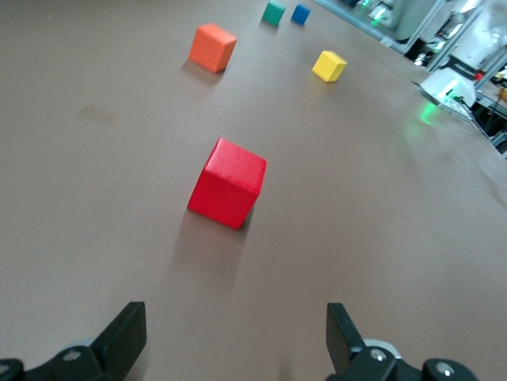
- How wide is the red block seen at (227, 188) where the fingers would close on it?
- 4.7cm
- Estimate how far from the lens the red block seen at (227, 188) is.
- 24.5cm
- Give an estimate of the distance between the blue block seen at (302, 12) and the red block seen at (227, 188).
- 101.8cm
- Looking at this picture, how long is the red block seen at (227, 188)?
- 6.7cm
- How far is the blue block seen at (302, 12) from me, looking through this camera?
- 103.7cm
